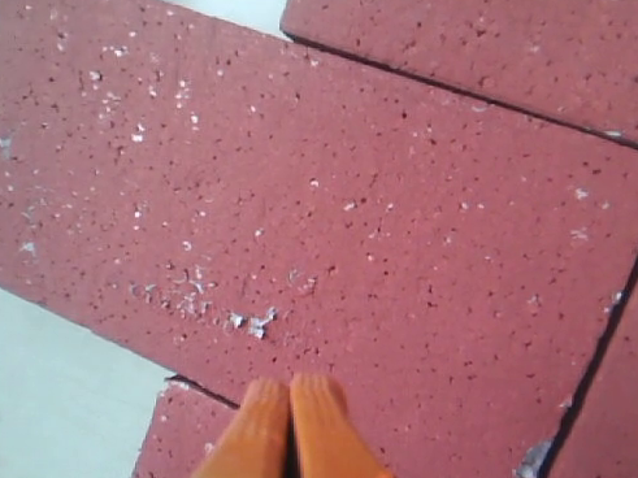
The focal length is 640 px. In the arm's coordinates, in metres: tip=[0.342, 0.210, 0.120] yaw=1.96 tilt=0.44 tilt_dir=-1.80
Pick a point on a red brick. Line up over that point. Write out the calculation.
Red brick: at (555, 44)
Where the gripper would land: (389, 331)
Offset right in the image ≈ 0.043 m
Offset up in the image ≈ 0.085 m
Image right, in the arm's axes = (cos(yaw), sin(yaw)) = (cos(1.96), sin(1.96)) = (-0.379, 0.925)
Image up, in the arm's axes = (-sin(yaw), cos(yaw)) = (-0.925, -0.379)
Move = offset right × image right + offset up × image up = 0.043 × (-0.379, 0.925) + 0.085 × (-0.925, -0.379) = (-0.095, 0.008) m
New position = tip + move = (0.342, 0.210) + (-0.095, 0.008) = (0.247, 0.218) m
Distance to move = √((-0.095)² + 0.008²) = 0.095 m
Lined up to begin with (within 0.02 m)? 0.095 ≥ 0.02, so no
